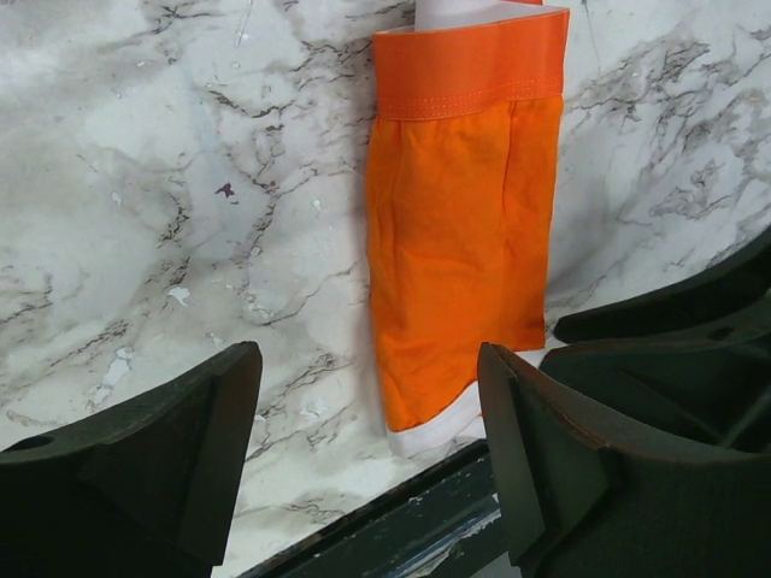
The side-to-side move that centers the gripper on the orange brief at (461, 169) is 37 millimeters to the right.
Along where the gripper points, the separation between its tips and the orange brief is 84 millimeters.
